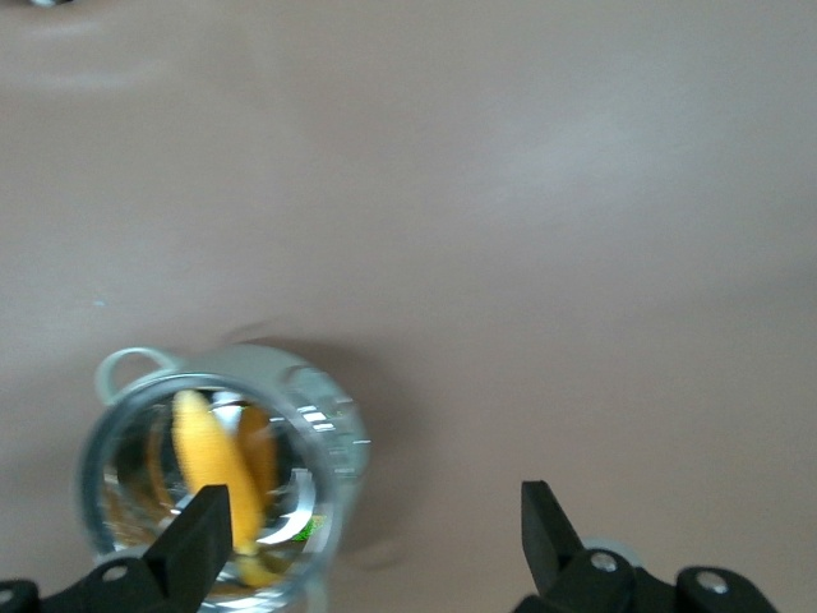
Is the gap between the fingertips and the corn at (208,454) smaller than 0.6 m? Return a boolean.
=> True
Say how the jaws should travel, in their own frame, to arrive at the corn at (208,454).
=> 0.165 m to the left, 0.098 m down, 0.258 m forward
